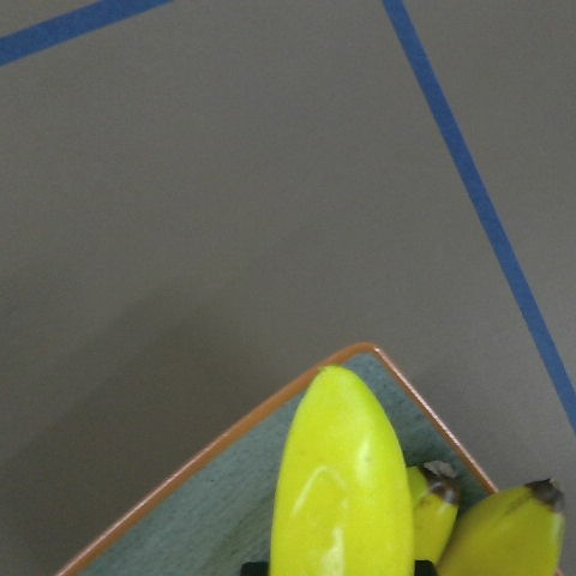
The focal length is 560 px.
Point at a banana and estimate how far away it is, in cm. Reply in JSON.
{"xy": [341, 504], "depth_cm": 14.5}
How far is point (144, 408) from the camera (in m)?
0.242
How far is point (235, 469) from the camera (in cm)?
19.4
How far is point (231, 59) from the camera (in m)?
0.249
